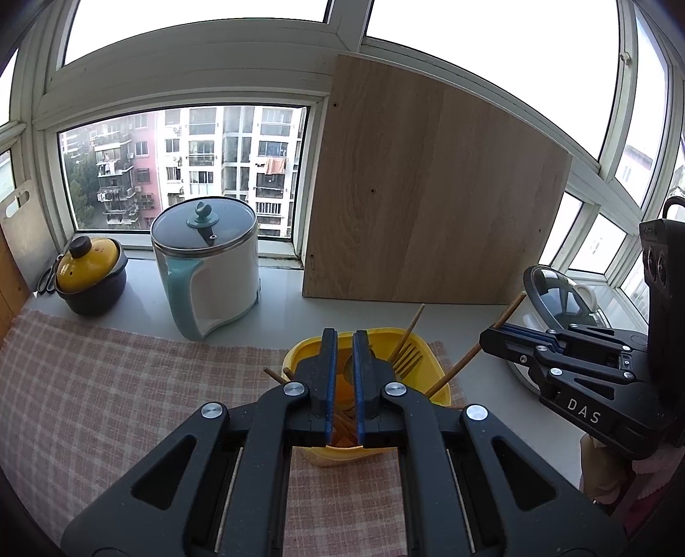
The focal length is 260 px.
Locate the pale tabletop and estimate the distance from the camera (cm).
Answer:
(278, 296), 46.5 cm

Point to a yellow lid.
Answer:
(88, 274)

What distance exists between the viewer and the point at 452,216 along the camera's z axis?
432mm

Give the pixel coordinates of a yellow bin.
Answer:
(421,372)

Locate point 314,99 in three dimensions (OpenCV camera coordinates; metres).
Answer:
(-0.046, -0.273, 0.356)

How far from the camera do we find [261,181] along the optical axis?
48.5cm

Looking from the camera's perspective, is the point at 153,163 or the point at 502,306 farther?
the point at 502,306

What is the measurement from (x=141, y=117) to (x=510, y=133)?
705 millimetres

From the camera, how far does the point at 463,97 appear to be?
0.326m

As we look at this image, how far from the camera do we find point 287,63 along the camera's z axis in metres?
0.293

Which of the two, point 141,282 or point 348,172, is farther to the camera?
point 141,282

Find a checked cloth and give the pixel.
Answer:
[107,386]

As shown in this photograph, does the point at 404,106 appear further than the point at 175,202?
No

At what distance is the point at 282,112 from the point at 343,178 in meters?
0.183

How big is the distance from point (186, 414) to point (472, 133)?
0.594m

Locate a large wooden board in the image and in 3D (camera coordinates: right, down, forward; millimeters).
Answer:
(428, 206), at (143, -108, 418)

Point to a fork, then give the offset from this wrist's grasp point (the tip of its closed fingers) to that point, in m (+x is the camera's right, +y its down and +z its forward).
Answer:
[405,358], offset (0.066, 0.059, 0.136)

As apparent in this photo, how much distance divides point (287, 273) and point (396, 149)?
0.309m

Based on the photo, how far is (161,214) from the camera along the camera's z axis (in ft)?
1.099

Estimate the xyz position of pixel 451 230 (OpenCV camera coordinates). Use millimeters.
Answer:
(194, -73, 446)

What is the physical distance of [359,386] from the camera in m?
0.082

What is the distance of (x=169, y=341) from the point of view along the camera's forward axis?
33.0cm

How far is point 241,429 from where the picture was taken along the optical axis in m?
0.063
